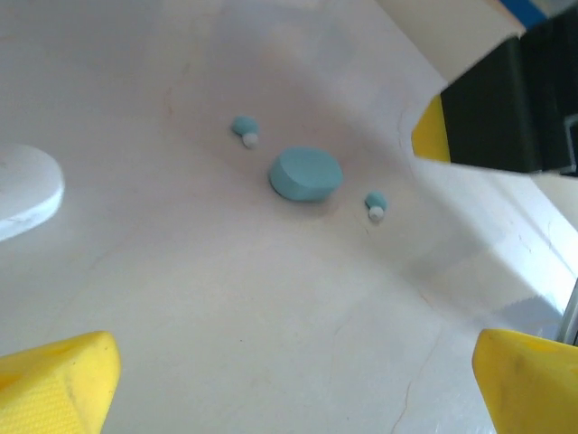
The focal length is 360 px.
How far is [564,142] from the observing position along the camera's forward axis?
0.471ft

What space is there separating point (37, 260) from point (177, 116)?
0.14 m

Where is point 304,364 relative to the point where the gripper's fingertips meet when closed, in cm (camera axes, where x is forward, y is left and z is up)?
(12.2, -0.8, -5.5)

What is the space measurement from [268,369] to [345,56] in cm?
42.2

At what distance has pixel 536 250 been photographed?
1.502 feet

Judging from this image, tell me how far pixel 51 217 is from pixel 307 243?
6.46 inches

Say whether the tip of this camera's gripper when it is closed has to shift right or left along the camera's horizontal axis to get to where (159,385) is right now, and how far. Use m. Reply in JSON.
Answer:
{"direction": "left", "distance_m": 0.065}

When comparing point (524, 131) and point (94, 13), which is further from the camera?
point (94, 13)

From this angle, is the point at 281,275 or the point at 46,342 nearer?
the point at 46,342

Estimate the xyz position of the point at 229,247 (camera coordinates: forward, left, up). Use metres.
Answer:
(0.234, 0.039, -0.020)

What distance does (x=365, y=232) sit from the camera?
308mm

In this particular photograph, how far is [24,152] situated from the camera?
0.570 feet

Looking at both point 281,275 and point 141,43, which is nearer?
point 281,275

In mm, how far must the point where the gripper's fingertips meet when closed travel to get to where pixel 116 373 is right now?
48

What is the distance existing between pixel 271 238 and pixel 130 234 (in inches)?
3.68

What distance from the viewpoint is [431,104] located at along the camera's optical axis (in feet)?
0.58

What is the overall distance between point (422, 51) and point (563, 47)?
65.3 cm

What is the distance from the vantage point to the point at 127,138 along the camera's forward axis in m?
0.24

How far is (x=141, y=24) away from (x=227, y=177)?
0.17 meters

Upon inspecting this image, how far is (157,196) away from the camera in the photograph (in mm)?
227

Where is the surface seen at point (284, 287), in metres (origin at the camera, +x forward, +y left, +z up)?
(0.238, 0.003, -0.047)

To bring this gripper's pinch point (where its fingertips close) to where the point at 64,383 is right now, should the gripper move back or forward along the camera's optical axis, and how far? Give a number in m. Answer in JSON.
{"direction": "back", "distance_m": 0.020}

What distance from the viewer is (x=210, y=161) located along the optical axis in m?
0.27

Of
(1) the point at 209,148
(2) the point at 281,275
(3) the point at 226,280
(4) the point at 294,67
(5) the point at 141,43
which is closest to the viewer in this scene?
(3) the point at 226,280

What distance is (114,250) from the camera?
196 mm

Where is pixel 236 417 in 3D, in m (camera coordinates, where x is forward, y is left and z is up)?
(0.182, 0.027, -0.103)

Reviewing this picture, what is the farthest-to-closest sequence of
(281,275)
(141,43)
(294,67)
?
(294,67) > (141,43) > (281,275)
